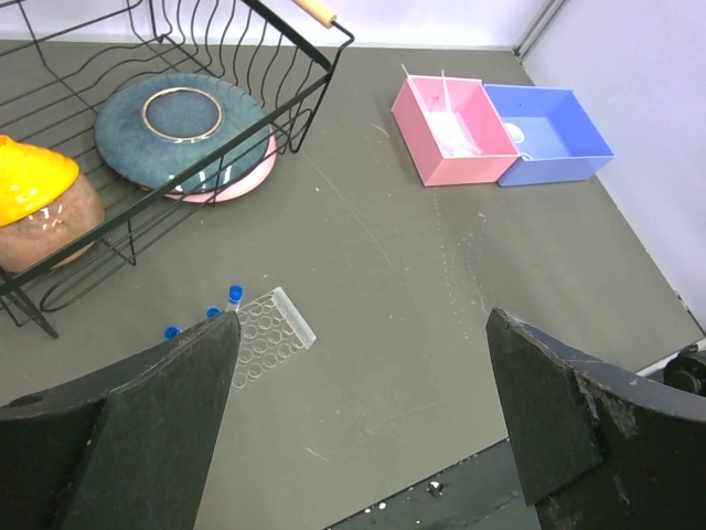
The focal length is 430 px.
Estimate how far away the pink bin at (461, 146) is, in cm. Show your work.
Actual size ≈ 19.2 cm
Edges: (431, 76), (477, 183)
Size in pixels = sqrt((477 - 431)^2 + (183 - 76)^2) = 116 px
Depth = focal length * actual size / size in pixels = 430 * 19.2 / 116 = 71.2 cm
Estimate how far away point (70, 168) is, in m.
0.436
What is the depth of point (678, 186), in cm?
79.6
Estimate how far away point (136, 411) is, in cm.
8.3
